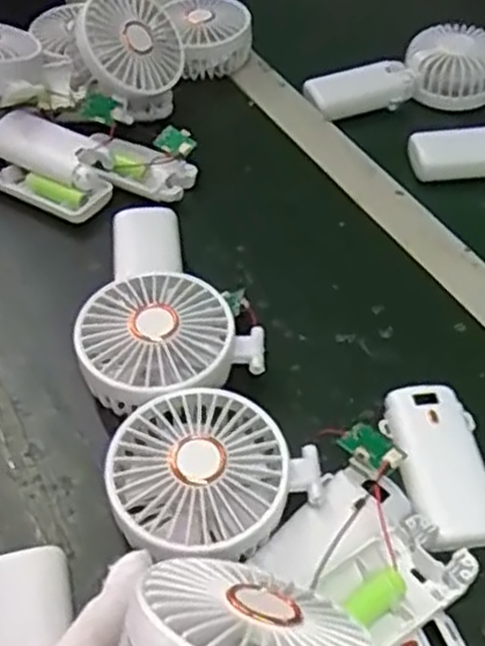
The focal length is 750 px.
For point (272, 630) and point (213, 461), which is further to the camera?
point (213, 461)

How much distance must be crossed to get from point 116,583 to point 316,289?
0.277 m

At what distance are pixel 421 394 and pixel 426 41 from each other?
412 mm

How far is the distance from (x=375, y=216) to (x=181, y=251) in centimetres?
14.9

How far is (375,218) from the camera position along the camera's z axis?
1.814 ft

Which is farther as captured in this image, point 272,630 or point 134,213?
point 134,213

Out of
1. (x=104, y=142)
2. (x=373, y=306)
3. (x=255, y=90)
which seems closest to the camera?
(x=373, y=306)

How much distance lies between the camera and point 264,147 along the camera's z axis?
0.607 meters

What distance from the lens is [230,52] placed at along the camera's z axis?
0.659m

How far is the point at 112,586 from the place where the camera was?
0.908ft

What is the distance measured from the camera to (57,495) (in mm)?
404

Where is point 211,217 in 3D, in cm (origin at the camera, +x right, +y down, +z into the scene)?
(-2.3, -7.7, 54.2)

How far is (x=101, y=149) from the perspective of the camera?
56.0 centimetres

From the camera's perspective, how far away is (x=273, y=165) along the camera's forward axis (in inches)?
23.22

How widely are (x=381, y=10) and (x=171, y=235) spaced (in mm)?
632

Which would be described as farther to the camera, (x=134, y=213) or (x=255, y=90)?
(x=255, y=90)

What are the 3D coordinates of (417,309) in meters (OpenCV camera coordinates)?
(0.115, -0.010, 0.494)

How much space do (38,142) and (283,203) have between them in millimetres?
187

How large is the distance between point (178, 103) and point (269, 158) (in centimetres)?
10.4

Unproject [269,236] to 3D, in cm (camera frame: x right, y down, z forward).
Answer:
(1.9, -6.3, 53.7)

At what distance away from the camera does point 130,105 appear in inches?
23.30

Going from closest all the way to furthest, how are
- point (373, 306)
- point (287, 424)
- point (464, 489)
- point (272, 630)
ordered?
point (272, 630), point (464, 489), point (287, 424), point (373, 306)

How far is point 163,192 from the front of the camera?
549 millimetres
